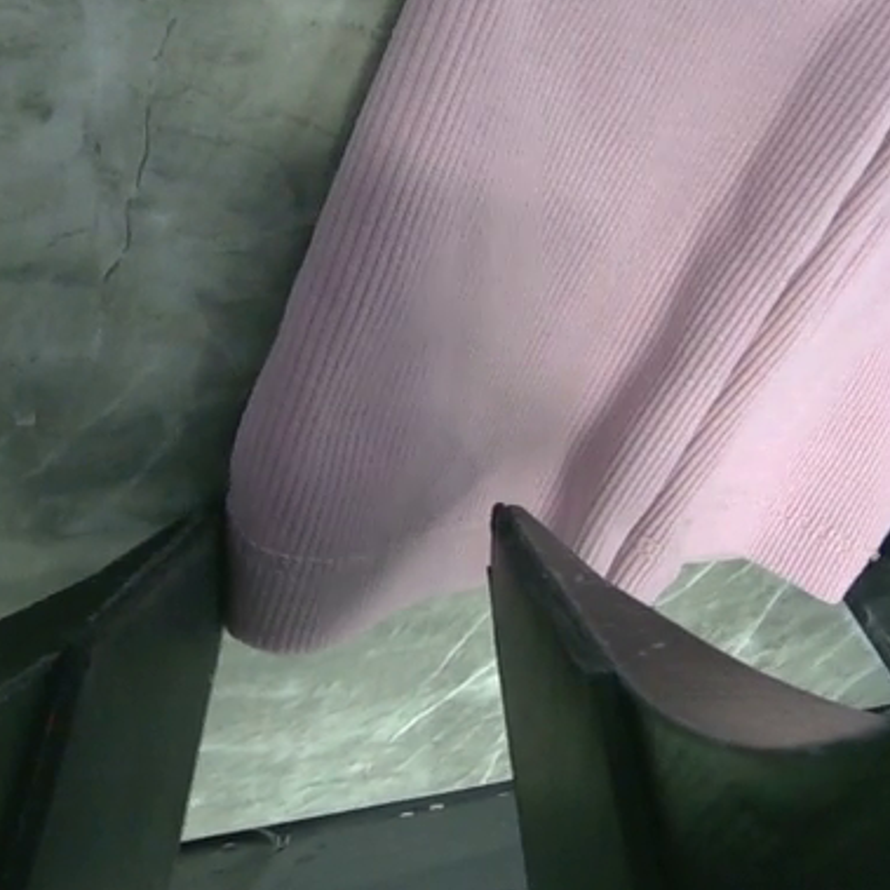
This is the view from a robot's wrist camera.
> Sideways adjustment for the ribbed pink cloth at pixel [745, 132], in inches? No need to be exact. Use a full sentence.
To line the gripper up with the ribbed pink cloth at pixel [745, 132], it needs to move 2 in right.
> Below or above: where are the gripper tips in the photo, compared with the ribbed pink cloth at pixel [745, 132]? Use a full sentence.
The gripper tips appear below the ribbed pink cloth at pixel [745, 132] in the photo.
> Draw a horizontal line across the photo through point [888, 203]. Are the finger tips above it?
No.
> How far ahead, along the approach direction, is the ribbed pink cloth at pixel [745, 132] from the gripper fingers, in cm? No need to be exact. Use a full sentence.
To be level with the ribbed pink cloth at pixel [745, 132], the gripper must still advance 4 cm.
